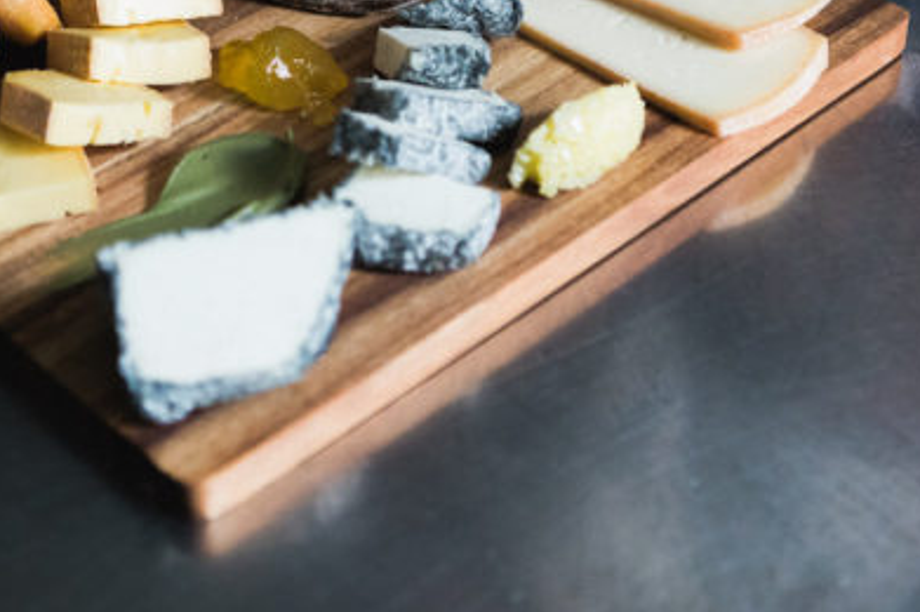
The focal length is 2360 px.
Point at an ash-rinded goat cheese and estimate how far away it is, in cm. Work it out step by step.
Position in the image: (227, 307)
Edge pixels: (121, 361), (351, 243)
Span in pixels = sqrt((351 - 121)^2 + (361 - 243)^2) = 259 px
True span: about 8.6 cm
Distance = focal length * true span / span in pixels = 2360 * 8.6 / 259 = 78.4 cm
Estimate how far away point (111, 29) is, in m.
0.921
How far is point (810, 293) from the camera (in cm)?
83.3
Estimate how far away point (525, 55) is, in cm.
92.4
